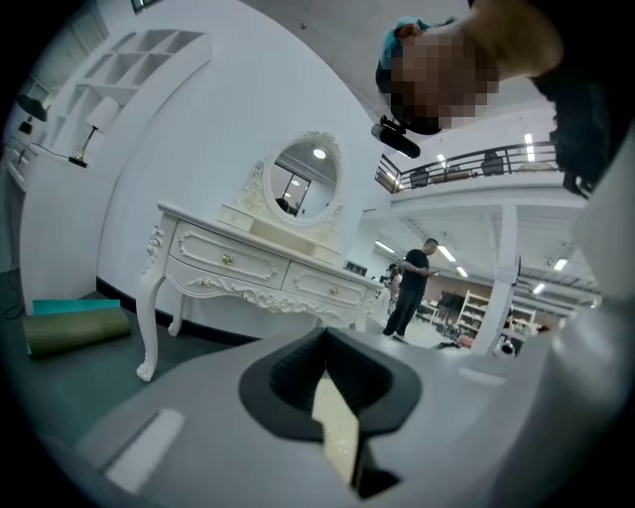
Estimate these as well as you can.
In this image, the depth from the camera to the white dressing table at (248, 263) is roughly 0.5 meters.
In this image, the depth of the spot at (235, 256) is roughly 0.4 meters.
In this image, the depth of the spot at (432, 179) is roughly 2.7 meters.
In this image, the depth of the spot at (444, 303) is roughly 5.1 meters.
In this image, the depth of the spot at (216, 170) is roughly 0.7 meters.
